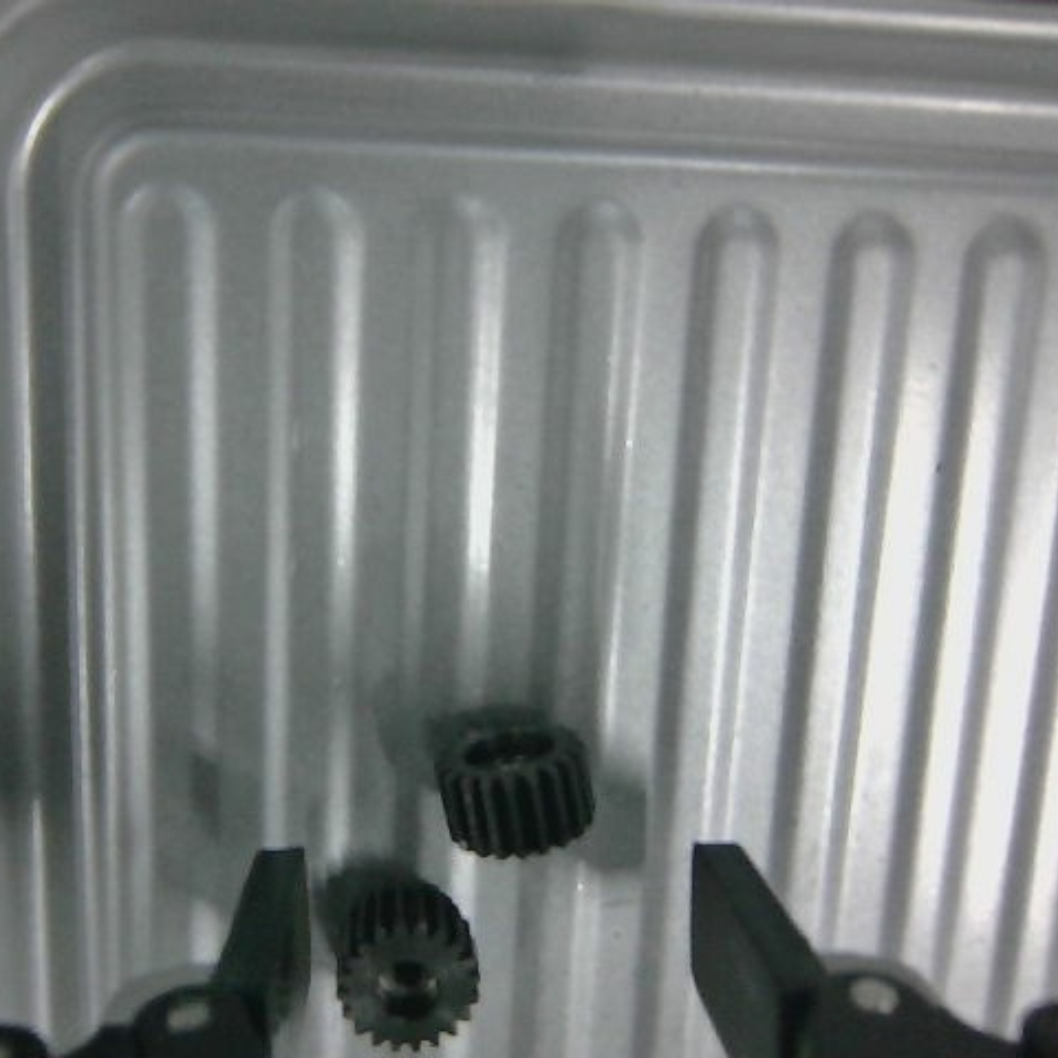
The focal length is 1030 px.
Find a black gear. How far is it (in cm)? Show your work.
Pixel: (408, 970)
Endpoints: (338, 965), (477, 965)
Size in pixels = 477 - 338 = 139 px
True size ≈ 2.1 cm
Depth = focal length · true size / size in pixels = 1030 · 2.1 / 139 = 15.6 cm
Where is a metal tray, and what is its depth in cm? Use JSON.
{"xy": [640, 375], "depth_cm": 15.5}
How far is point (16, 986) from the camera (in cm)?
16.3
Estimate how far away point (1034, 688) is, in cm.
16.8
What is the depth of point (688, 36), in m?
0.145
